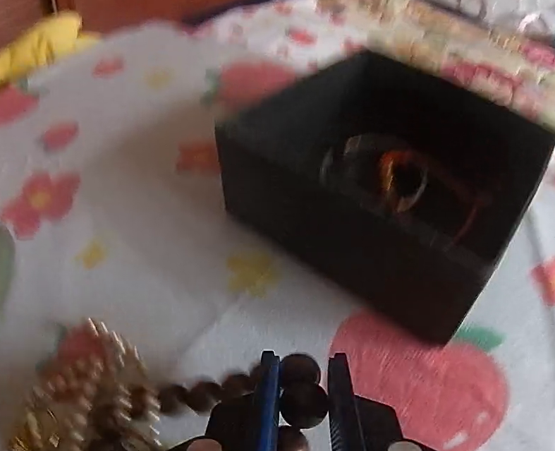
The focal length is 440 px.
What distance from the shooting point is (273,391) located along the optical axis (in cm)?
9.9

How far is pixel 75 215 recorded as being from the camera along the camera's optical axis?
0.747ft

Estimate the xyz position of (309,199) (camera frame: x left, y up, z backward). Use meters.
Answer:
(-0.012, 0.010, -0.169)

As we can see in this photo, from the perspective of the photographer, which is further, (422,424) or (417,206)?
(417,206)

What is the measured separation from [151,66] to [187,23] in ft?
2.311

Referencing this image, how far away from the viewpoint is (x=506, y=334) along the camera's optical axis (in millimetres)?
175

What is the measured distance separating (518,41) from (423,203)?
1.206m

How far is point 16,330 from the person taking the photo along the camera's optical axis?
0.581 ft

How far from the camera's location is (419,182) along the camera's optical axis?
0.747 ft

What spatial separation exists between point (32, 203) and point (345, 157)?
0.191 m

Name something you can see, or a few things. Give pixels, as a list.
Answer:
- wooden bead bracelet (298, 402)

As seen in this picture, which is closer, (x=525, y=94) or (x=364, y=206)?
(x=364, y=206)

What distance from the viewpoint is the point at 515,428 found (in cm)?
14.4

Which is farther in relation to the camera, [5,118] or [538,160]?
[5,118]

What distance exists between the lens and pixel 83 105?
31.2cm

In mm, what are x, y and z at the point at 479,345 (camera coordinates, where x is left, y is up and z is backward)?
(-89, -52, -172)

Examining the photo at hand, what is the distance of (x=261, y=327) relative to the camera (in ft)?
0.594
